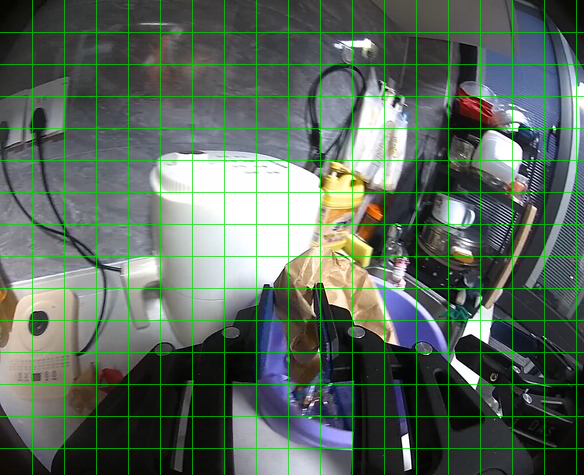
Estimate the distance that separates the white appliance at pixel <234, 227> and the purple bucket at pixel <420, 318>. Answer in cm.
21.8cm
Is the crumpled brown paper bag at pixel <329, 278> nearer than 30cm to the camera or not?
yes
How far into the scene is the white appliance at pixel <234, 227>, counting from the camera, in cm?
19.4cm
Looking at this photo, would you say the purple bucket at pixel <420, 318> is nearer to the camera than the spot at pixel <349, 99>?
yes
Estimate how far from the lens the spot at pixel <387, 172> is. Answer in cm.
58.9cm
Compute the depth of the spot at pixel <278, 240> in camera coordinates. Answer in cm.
23.2cm
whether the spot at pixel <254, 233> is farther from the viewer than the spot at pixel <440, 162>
no
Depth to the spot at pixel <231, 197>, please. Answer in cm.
18.4cm
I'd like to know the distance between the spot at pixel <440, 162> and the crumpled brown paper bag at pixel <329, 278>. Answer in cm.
62.9cm
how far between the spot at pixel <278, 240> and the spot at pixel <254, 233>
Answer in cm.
3.3cm
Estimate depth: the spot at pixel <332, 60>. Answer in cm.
40.2cm
